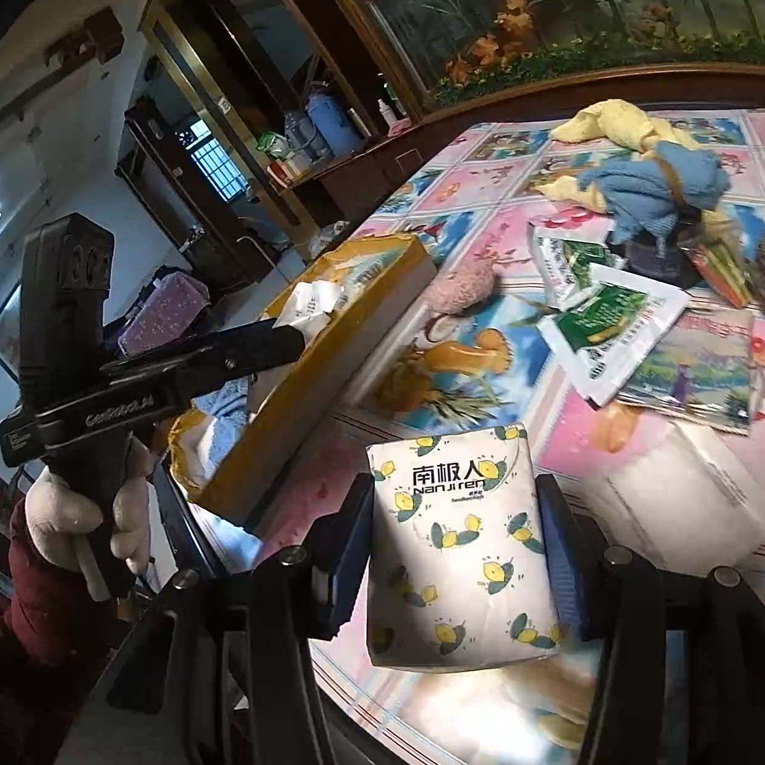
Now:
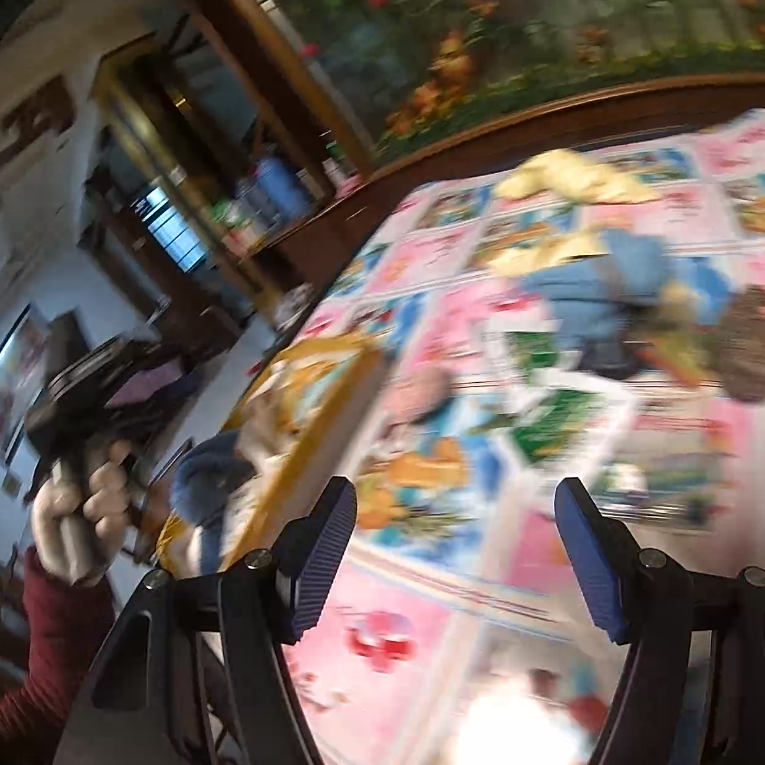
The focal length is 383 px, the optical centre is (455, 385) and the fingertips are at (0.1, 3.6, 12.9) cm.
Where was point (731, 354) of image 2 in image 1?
out of view
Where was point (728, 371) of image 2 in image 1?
out of view
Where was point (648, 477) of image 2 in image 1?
[692, 371]
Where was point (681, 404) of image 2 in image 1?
[724, 314]
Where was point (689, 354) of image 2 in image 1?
[733, 268]
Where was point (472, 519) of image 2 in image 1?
[510, 402]
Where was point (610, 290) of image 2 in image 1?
[666, 186]
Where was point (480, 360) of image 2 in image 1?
[528, 265]
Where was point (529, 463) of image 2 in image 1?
[573, 350]
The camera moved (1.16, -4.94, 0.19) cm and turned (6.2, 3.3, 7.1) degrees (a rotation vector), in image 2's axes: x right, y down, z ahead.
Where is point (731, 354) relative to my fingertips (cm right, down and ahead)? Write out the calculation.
Same point in image 1: out of view, so can't triangulate
Estimated depth ≈ 15.8 cm
Right of the camera ≈ 14.2 cm
Down from the camera ≈ -1.6 cm
Offset = (right, down, depth) − fingertips = (14.2, -1.6, 15.8) − (0.1, 3.6, 12.9) = (14.1, -5.2, 2.9) cm
Is that point where the fingertips would close? no
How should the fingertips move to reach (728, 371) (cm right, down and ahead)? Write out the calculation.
Same point in image 1: out of view, so can't triangulate
Estimated depth ≈ 16.3 cm
Right of the camera ≈ 14.3 cm
Down from the camera ≈ -0.7 cm
Offset = (right, down, depth) − fingertips = (14.3, -0.7, 16.3) − (0.1, 3.6, 12.9) = (14.2, -4.3, 3.4) cm
Is that point where the fingertips would close? no
